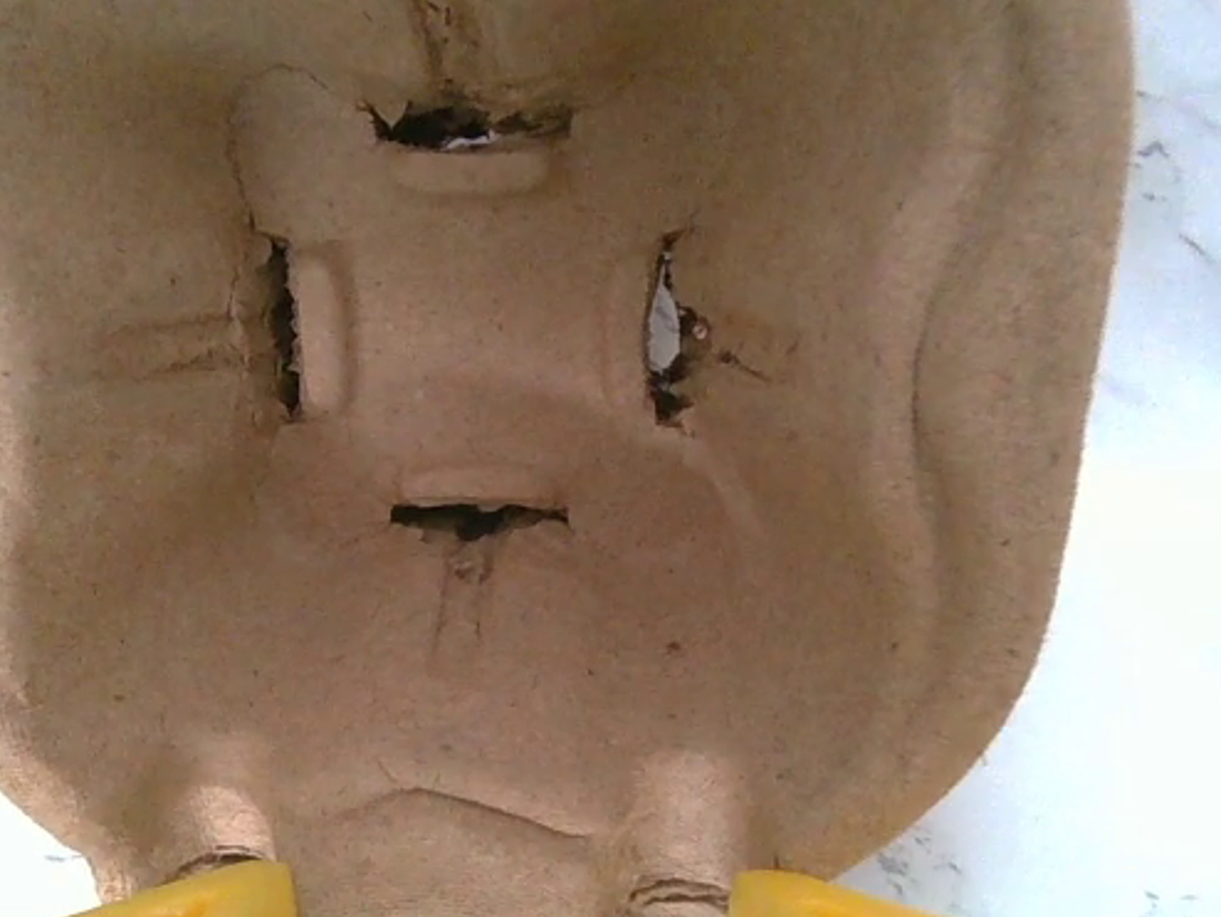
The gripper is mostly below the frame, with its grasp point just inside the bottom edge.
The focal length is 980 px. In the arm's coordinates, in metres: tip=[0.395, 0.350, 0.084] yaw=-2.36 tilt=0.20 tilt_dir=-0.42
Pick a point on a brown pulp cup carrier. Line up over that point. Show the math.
Brown pulp cup carrier: at (460, 307)
Going straight down, the gripper lands at: (512, 912)
Offset right in the image ≈ -0.009 m
Offset up in the image ≈ 0.056 m
Image right, in the arm's axes = (cos(yaw), sin(yaw)) = (cos(-2.36), sin(-2.36)) = (-0.710, -0.704)
Image up, in the arm's axes = (-sin(yaw), cos(yaw)) = (0.704, -0.710)
Move = offset right × image right + offset up × image up = -0.009 × (-0.710, -0.704) + 0.056 × (0.704, -0.710) = (0.046, -0.033) m
New position = tip + move = (0.395, 0.350) + (0.046, -0.033) = (0.441, 0.317) m
Distance to move = √(0.046² + (-0.033)²) = 0.057 m
Lined up already (within 0.02 m)? 0.057 ≥ 0.02, so no
